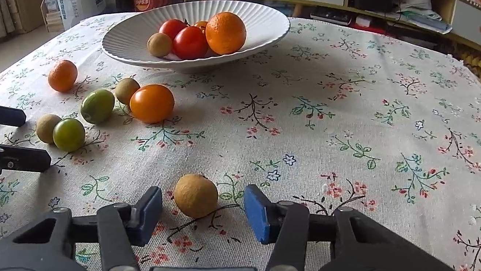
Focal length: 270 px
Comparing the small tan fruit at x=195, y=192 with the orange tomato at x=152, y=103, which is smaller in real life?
small tan fruit

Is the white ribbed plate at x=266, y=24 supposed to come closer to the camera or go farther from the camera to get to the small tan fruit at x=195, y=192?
closer

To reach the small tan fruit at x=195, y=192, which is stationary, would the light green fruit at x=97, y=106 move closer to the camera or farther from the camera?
closer

